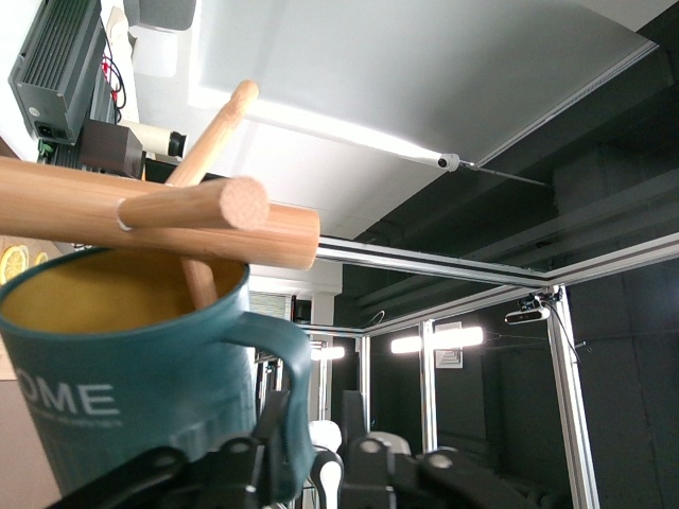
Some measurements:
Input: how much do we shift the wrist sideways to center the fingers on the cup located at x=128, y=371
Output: left 5.0 centimeters
